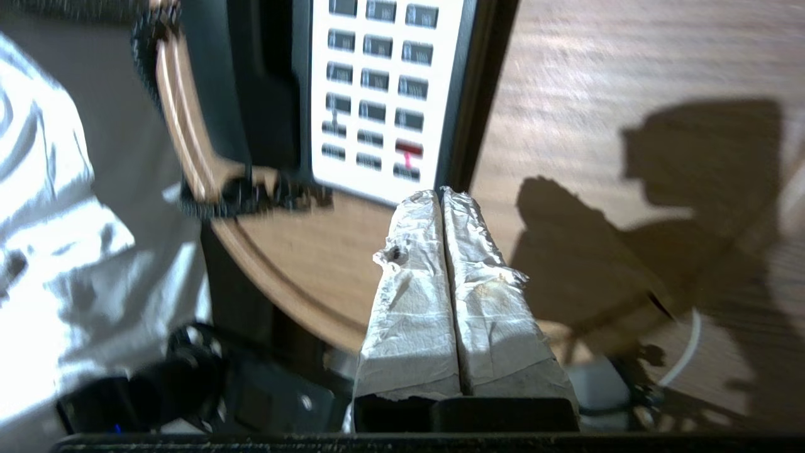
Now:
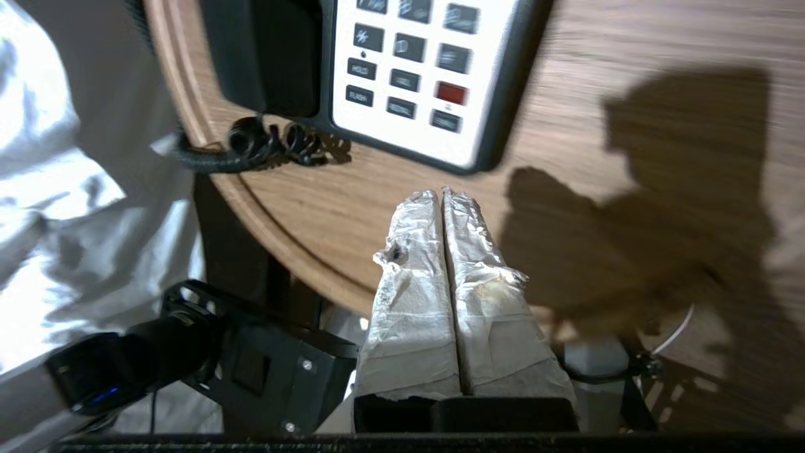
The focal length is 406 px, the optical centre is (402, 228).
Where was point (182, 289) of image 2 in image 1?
[188, 329]
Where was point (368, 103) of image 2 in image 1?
[341, 158]
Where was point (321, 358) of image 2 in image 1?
[321, 394]
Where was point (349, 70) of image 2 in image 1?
[324, 131]
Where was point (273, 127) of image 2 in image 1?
[260, 179]
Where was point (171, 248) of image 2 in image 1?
[178, 290]
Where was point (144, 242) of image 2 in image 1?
[153, 285]
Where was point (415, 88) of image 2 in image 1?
[379, 143]
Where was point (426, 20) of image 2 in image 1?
[385, 87]
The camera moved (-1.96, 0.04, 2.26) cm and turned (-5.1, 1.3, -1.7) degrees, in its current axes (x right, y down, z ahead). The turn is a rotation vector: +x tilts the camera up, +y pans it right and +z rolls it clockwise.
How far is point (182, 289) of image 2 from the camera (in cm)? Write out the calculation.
In image 1: (188, 329)
Lens distortion: small
Without the rotation = (188, 329) rotated by (5.1, -1.3, 1.7) degrees = (178, 286)
Shift in x = 178 - 182 = -4 px, too small to triangulate
Depth: about 54.5 cm
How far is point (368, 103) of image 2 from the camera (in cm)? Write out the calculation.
In image 1: (341, 158)
Lens distortion: small
Without the rotation = (341, 158) rotated by (5.1, -1.3, 1.7) degrees = (333, 118)
Shift in x = 333 - 368 = -35 px
Pixels from centre = 333 - 402 = -69 px
Depth = (focal length * move right - pixels from centre * move ahead) / shift = (406 * (-1.96) - (-69) * 2.26) / (-35) = (-795.76 - (-155.94)) / (-35) = -639.82 / (-35) = 18.3 cm
